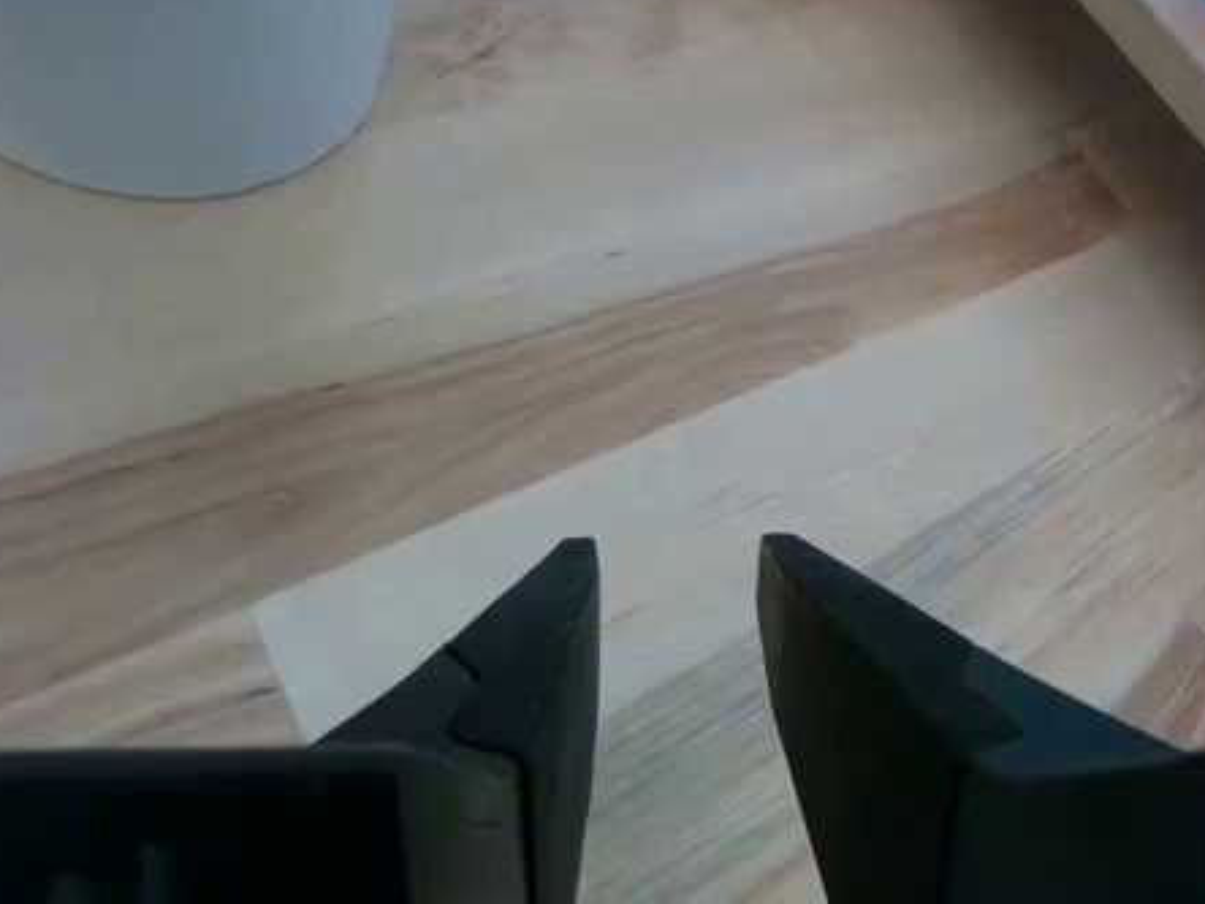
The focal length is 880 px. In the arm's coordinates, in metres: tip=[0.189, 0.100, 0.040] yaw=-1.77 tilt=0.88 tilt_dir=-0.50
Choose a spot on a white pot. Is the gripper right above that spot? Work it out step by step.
White pot: at (150, 58)
Where the gripper would land: (561, 659)
Offset right in the image: about -0.078 m
Offset up in the image: about 0.078 m
Image right, in the arm's axes = (cos(yaw), sin(yaw)) = (cos(-1.77), sin(-1.77)) = (-0.198, -0.980)
Image up, in the arm's axes = (-sin(yaw), cos(yaw)) = (0.980, -0.198)
Move = offset right * image right + offset up * image up = -0.078 * (-0.198, -0.980) + 0.078 * (0.980, -0.198) = (0.092, 0.061) m
New position = tip + move = (0.189, 0.100) + (0.092, 0.061) = (0.281, 0.161) m
Distance to move = sqrt(0.092^2 + 0.061^2) = 0.110 m
Lined up (within 0.02 m)? 0.110 >= 0.02, so no
